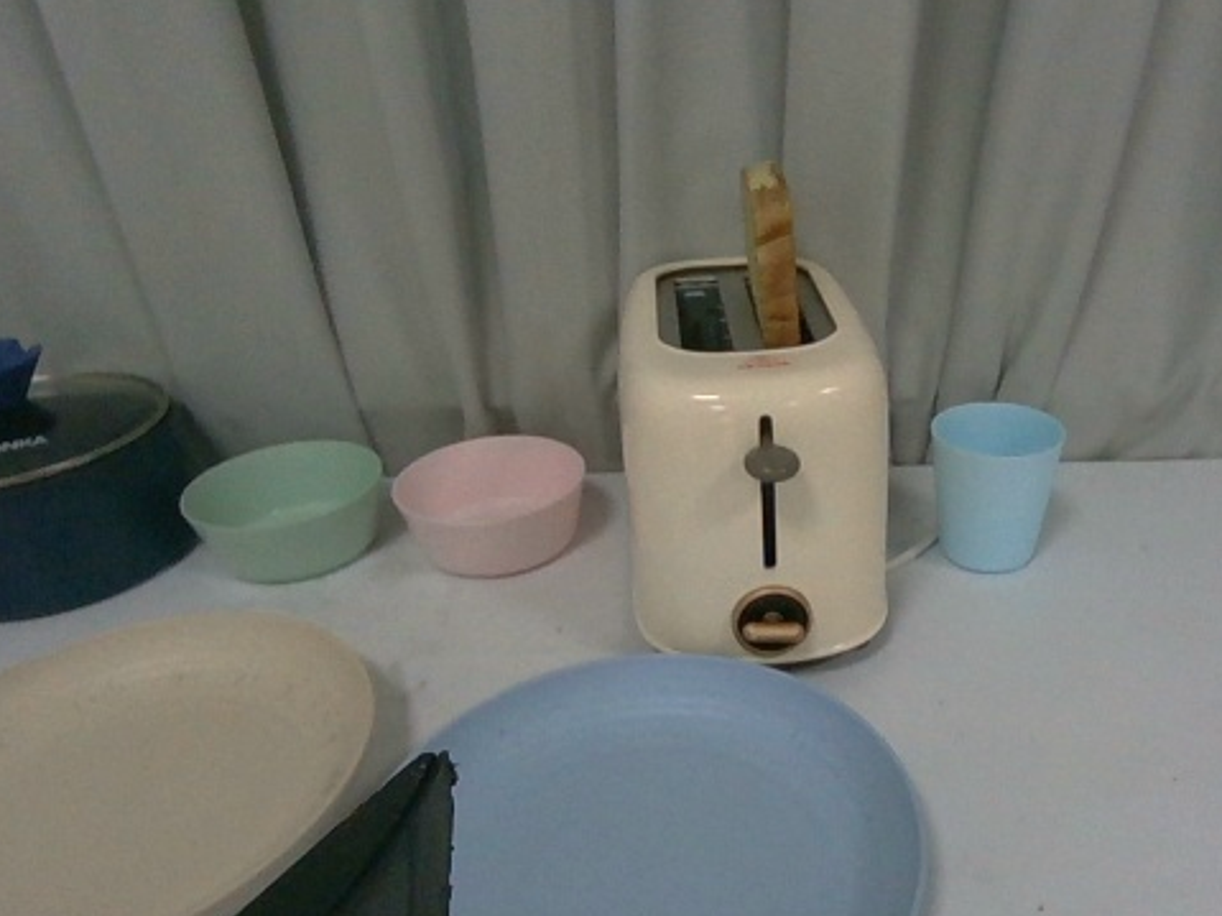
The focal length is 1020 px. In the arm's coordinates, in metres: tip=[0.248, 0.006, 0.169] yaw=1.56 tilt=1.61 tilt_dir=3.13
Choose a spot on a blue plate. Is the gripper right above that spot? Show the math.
Blue plate: at (669, 873)
Spot straight below the gripper: below the picture
Offset right in the picture ≈ -0.048 m
Offset up in the picture ≈ 0.228 m
Picture right, in the arm's axes = (cos(yaw), sin(yaw)) = (cos(1.56), sin(1.56)) = (0.011, 1.000)
Picture up, in the arm's axes = (-sin(yaw), cos(yaw)) = (-1.000, 0.011)
Move = offset right × picture right + offset up × picture up = -0.048 × (0.011, 1.000) + 0.228 × (-1.000, 0.011) = (-0.229, -0.045) m
Target = tip + move = (0.248, 0.006) + (-0.229, -0.045) = (0.019, -0.039) m
Length of the move = √((-0.229)² + (-0.045)²) = 0.233 m
Lined up (within 0.02 m)? 0.233 ≥ 0.02, so no
